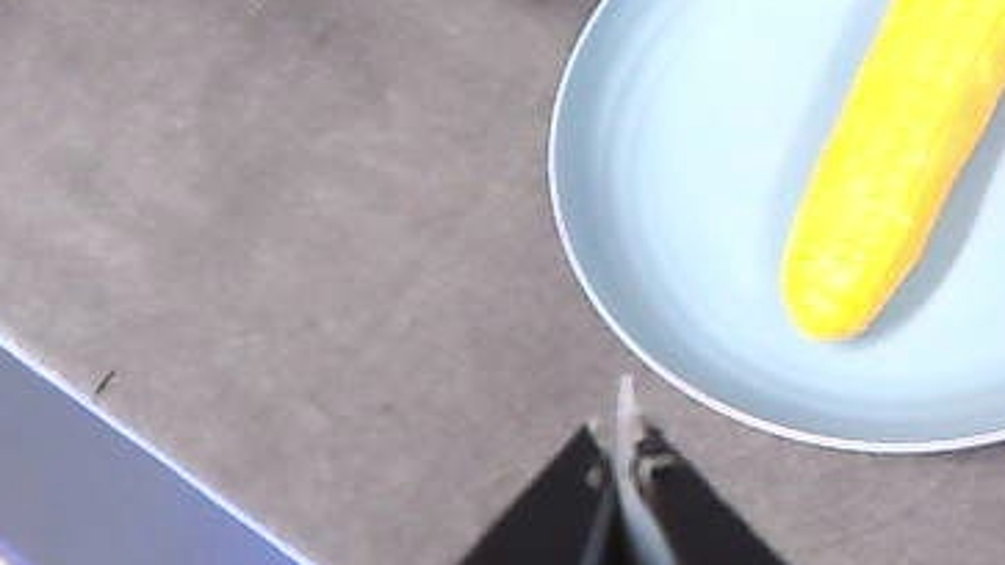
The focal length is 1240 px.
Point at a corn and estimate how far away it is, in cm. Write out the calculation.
Pixel: (964, 20)
Edges: (848, 98), (966, 160)
Size in pixels = √((966 - 848)² + (160 - 98)²) = 133 px
Real size ≈ 3.6 cm
Depth = focal length · real size / size in pixels = 1240 · 3.6 / 133 = 33.6 cm
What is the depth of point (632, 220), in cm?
37.2
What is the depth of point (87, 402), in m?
0.404
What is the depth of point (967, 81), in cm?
33.6
